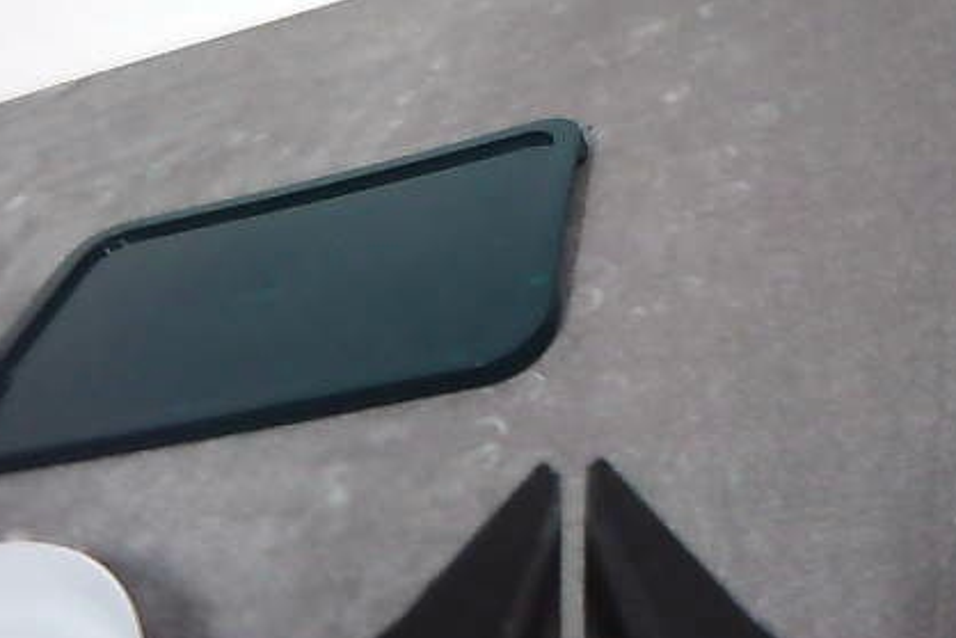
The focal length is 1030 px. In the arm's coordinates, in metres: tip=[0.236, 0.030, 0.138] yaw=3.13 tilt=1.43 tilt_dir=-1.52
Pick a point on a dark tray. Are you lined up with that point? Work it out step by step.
Dark tray: at (277, 302)
Going straight down, the gripper lands: below the picture
Offset right in the picture ≈ -0.163 m
Offset up in the picture ≈ 0.259 m
Picture right, in the arm's axes = (cos(yaw), sin(yaw)) = (cos(3.13), sin(3.13)) = (-1.000, 0.012)
Picture up, in the arm's axes = (-sin(yaw), cos(yaw)) = (-0.012, -1.000)
Move = offset right × picture right + offset up × picture up = -0.163 × (-1.000, 0.012) + 0.259 × (-0.012, -1.000) = (0.160, -0.261) m
Goal = tip + move = (0.236, 0.030) + (0.160, -0.261) = (0.396, -0.231) m
Length of the move = √(0.160² + (-0.261)²) = 0.306 m
Lined up (within 0.02 m)? 0.306 ≥ 0.02, so no
